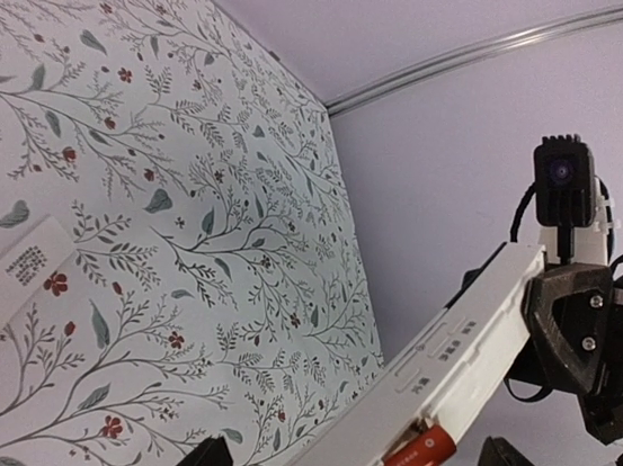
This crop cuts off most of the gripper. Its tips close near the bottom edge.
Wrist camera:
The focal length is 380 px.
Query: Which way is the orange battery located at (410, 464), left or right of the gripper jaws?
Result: right
